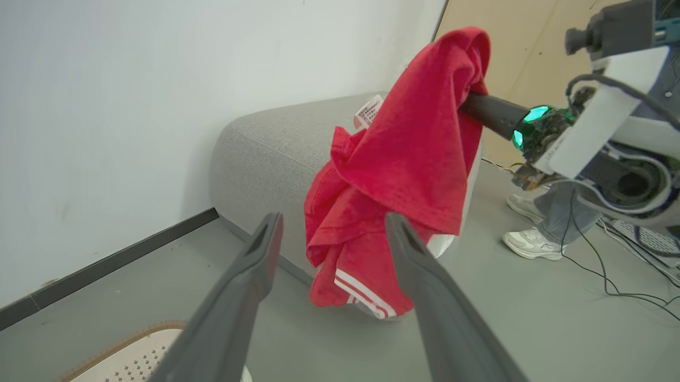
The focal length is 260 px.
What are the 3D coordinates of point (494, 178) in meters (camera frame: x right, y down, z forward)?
(0.973, -0.048, 1.632)

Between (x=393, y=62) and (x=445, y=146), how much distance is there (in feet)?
4.205

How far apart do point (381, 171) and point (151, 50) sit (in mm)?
493

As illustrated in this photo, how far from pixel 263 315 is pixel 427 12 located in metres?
1.576

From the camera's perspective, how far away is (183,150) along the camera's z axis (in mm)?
598

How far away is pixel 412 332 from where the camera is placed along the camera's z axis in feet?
2.058

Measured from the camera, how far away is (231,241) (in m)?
0.743

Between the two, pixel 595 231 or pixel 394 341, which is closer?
pixel 394 341

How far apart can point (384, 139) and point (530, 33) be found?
1.791m

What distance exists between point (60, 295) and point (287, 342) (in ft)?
1.558

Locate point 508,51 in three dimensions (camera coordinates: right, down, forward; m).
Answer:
(0.993, -0.792, 1.501)

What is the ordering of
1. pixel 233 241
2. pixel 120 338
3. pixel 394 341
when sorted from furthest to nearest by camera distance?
pixel 233 241 > pixel 394 341 > pixel 120 338

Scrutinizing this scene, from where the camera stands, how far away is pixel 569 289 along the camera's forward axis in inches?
35.33

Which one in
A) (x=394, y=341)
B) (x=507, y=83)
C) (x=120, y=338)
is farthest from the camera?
(x=507, y=83)

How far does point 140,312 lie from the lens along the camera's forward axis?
1.728 feet

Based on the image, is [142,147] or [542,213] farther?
[542,213]

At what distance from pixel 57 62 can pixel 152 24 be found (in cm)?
15.2

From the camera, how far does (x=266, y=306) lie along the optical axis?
603 mm

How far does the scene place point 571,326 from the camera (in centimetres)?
76.1

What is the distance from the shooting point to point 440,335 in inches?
2.43

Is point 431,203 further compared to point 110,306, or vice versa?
point 110,306

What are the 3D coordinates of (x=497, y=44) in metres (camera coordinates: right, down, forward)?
(0.922, -0.828, 1.489)

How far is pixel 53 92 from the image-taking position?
36.3 cm
